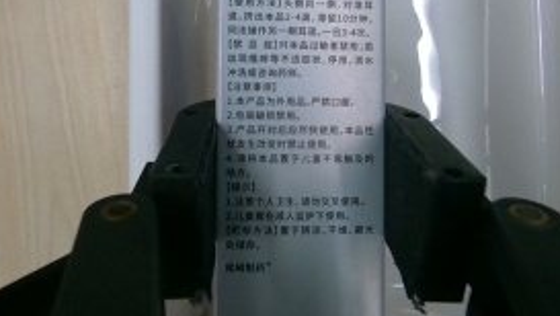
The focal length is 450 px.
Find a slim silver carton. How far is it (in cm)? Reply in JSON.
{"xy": [296, 62], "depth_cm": 8.3}
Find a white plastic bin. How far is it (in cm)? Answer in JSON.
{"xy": [536, 62], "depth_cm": 22.5}
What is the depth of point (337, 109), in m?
0.083
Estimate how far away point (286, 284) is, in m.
0.079
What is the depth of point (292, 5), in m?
0.084
